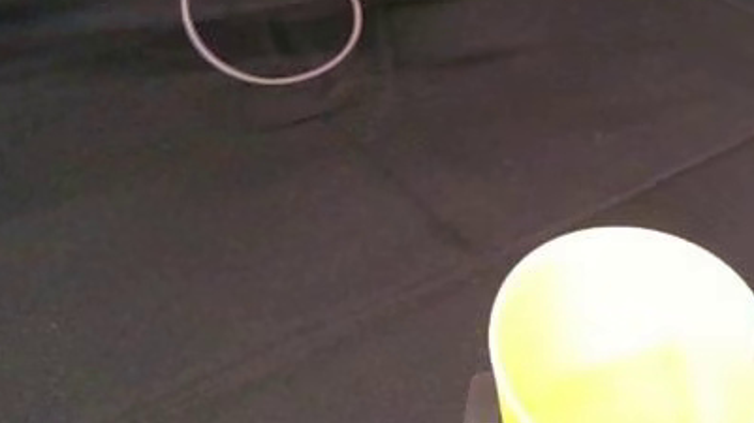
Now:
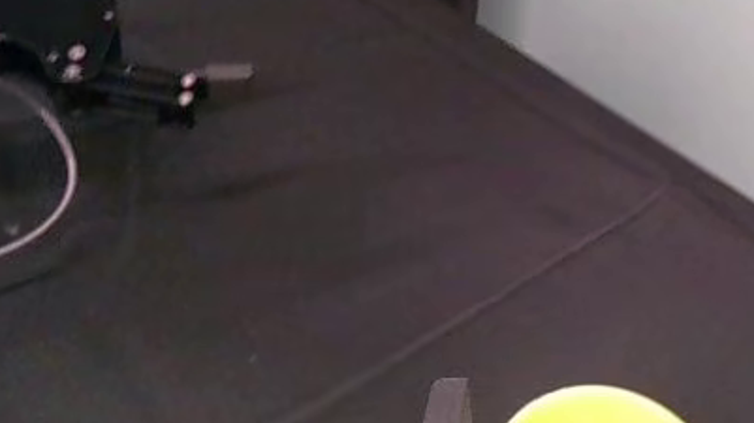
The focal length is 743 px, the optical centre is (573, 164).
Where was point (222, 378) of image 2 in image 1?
[488, 194]
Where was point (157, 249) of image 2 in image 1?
[415, 99]
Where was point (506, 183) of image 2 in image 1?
[718, 63]
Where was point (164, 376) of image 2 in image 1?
[438, 190]
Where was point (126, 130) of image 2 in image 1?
[373, 14]
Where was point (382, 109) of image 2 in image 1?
[592, 4]
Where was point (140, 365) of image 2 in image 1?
[417, 180]
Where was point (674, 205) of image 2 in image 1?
out of view
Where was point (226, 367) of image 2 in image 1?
[490, 186]
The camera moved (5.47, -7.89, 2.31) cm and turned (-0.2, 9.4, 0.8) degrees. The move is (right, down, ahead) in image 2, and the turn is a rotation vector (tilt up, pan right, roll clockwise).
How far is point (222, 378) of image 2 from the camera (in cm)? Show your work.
Same point in image 1: (488, 194)
Lens distortion: small
With the camera's turn undone = (488, 194) rotated by (0.2, -9.4, -0.8) degrees = (361, 194)
Shift in y = 194 − 378 = -184 px
Pixels from centre = 194 − 164 = 30 px
Depth = (focal length × move down − pixels from centre × move ahead) ÷ shift = (743 × (-7.89) − 30 × 2.31) ÷ (-184) = (-5862.27 − 69.3) ÷ (-184) = -5931.57 ÷ (-184) = 32.2 cm
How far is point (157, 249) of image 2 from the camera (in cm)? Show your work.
Same point in image 1: (415, 99)
Lens distortion: small
With the camera's turn undone = (415, 99) rotated by (0.2, -9.4, -0.8) degrees = (281, 96)
Shift in y = 96 − 249 = -153 px
Pixels from centre = 96 − 164 = -68 px
Depth = (focal length × move down − pixels from centre × move ahead) ÷ shift = (743 × (-7.89) − (-68) × 2.31) ÷ (-153) = (-5862.27 − (-157.08)) ÷ (-153) = -5705.19 ÷ (-153) = 37.3 cm
